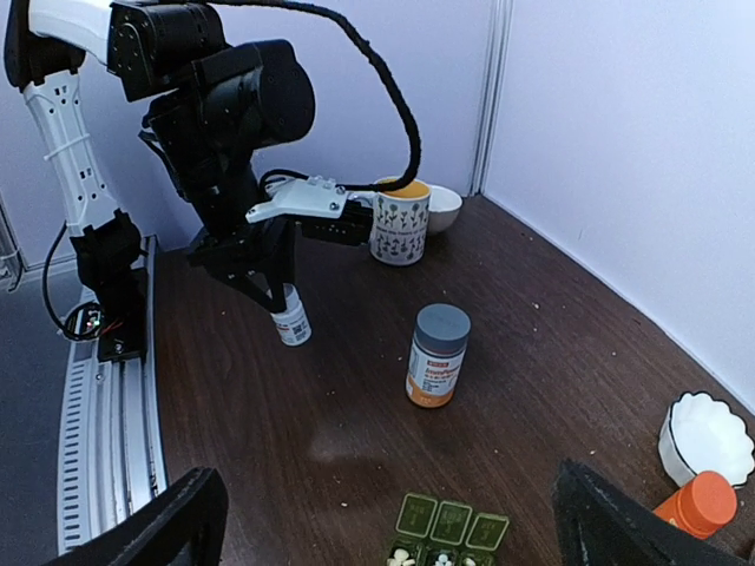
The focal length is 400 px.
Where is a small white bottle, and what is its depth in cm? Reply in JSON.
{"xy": [291, 323], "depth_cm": 37.2}
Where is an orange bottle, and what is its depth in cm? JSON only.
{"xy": [696, 506], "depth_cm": 20.9}
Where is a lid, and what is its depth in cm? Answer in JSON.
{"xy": [488, 530], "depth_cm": 26.7}
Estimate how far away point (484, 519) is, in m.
0.27
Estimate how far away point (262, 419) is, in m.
0.39
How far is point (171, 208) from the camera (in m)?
0.66
